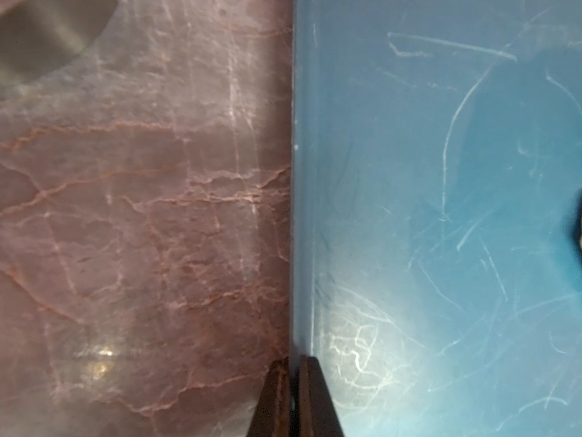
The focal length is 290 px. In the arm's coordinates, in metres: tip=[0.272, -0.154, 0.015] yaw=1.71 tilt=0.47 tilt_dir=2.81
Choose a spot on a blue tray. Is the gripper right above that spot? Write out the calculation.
Blue tray: pixel (476, 69)
Going straight down, the gripper lands at: (292, 366)
Offset right in the picture ≈ 0.067 m
Offset up in the picture ≈ 0.095 m
Picture right, in the arm's axes = (cos(yaw), sin(yaw)) = (cos(1.71), sin(1.71)) = (-0.139, 0.990)
Picture up, in the arm's axes = (-sin(yaw), cos(yaw)) = (-0.990, -0.139)
Move = offset right * picture right + offset up * picture up = 0.067 * (-0.139, 0.990) + 0.095 * (-0.990, -0.139) = (-0.103, 0.053) m
New position = tip + move = (0.272, -0.154) + (-0.103, 0.053) = (0.169, -0.101) m
Length of the move = sqrt((-0.103)^2 + 0.053^2) = 0.116 m
Lined up (within 0.02 m)? 0.116 >= 0.02, so no
